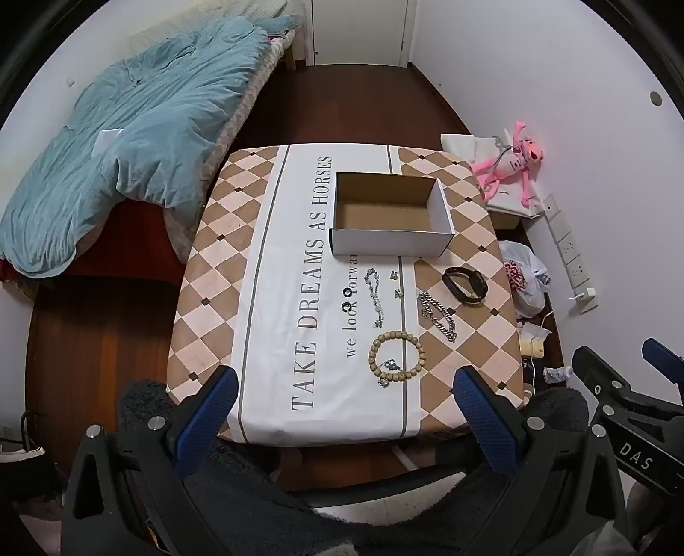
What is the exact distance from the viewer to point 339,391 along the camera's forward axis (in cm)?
33.5

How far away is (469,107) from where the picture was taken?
110.3 centimetres

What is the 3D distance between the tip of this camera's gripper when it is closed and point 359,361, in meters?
0.231

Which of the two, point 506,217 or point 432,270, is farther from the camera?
point 506,217

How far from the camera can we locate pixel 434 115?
1388 mm

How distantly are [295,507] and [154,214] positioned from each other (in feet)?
2.026

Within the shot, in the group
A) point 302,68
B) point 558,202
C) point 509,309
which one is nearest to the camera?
point 509,309

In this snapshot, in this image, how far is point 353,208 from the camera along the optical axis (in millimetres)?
452

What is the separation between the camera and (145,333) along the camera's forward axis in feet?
2.624

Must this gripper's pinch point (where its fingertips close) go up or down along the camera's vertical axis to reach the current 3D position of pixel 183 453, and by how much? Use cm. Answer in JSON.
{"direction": "down", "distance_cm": 1.7}

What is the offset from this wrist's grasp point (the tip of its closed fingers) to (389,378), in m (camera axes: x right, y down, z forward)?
(0.064, 0.085, 0.209)

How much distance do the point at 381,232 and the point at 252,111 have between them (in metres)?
1.663

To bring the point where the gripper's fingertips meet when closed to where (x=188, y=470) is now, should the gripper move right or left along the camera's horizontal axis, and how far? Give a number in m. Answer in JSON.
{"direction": "left", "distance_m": 0.051}

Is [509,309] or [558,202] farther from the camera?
[558,202]

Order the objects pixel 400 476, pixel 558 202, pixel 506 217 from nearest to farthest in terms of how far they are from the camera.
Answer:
pixel 400 476 < pixel 558 202 < pixel 506 217

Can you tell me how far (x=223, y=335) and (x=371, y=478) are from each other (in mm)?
613

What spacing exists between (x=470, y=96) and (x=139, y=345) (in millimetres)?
2026

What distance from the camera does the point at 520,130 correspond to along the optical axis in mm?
705

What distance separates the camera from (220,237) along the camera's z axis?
0.430m

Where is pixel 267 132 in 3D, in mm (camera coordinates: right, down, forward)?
(-433, -909, 1268)

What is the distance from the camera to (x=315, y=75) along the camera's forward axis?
1637mm

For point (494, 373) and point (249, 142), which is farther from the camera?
point (249, 142)

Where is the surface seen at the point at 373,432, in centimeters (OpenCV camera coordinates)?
(4.1, 19.1, 31.6)

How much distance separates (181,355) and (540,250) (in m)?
1.164

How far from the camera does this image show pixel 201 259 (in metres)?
0.412

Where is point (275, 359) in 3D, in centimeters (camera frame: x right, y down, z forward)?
(-9.5, 9.7, 35.0)

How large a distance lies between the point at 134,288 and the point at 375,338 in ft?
3.511
